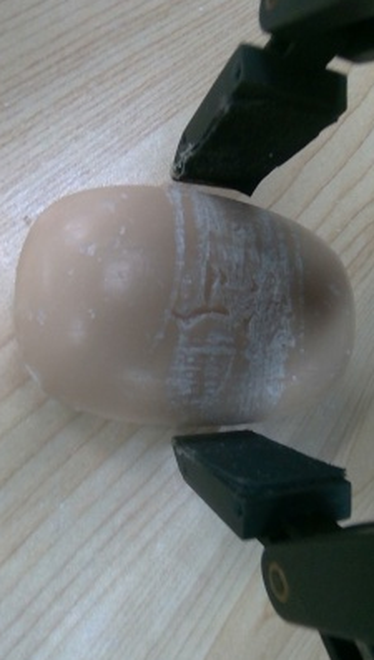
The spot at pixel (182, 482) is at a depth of 10.3cm.
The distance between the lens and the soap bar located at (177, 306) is 7.0cm.
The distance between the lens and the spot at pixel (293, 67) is 6.6cm.
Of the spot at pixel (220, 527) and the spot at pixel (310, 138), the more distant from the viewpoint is the spot at pixel (220, 527).
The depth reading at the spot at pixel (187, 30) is 11.2cm.
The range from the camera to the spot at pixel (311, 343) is 8.2cm.
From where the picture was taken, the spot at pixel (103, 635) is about 9.3cm away.
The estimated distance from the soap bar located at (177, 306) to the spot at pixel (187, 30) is 9.8cm.
